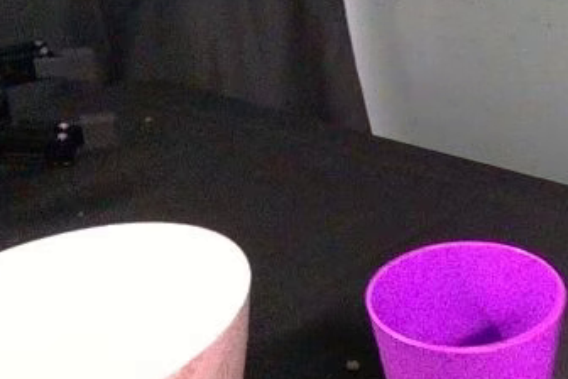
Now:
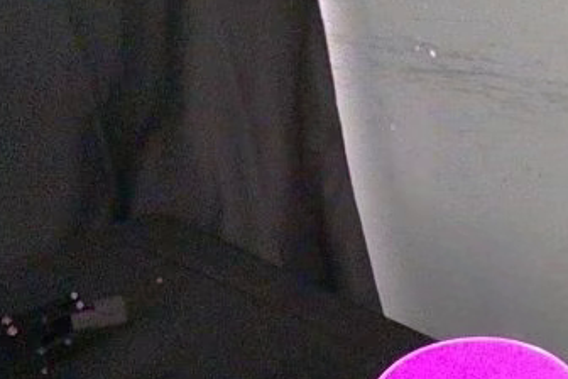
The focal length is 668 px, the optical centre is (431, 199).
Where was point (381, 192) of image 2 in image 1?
[385, 71]
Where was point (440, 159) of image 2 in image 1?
[445, 25]
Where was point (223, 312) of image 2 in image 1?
[211, 139]
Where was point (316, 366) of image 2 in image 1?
[304, 172]
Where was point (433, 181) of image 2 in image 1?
[438, 51]
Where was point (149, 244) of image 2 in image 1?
[140, 97]
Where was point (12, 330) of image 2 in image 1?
out of view
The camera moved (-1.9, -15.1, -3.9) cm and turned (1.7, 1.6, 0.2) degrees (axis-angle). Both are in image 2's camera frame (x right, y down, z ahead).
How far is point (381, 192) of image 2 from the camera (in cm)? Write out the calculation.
Same point in image 1: (385, 71)
Lens distortion: small
Corrected for the turn = (385, 71) rotated by (-1.7, -1.6, -0.2) degrees = (366, 91)
Parallax in y = 91 − 192 = -101 px
Pixels from centre = 91 − 199 = -108 px
Depth = (focal length × move down − pixels from centre × move ahead) ÷ parallax = (668 × (-15.1) − (-108) × (-3.9)) ÷ (-101) = (-10086.8 − 421.2) ÷ (-101) = -10508 ÷ (-101) = 104.0 cm
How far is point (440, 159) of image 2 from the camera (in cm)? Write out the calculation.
Same point in image 1: (445, 25)
Lens distortion: small
Corrected for the turn = (445, 25) rotated by (-1.7, -1.6, -0.2) degrees = (426, 46)
Parallax in y = 46 − 159 = -113 px
Pixels from centre = 46 − 199 = -153 px
Depth = (focal length × move down − pixels from centre × move ahead) ÷ parallax = (668 × (-15.1) − (-153) × (-3.9)) ÷ (-113) = (-10086.8 − 596.7) ÷ (-113) = -10683.5 ÷ (-113) = 94.5 cm
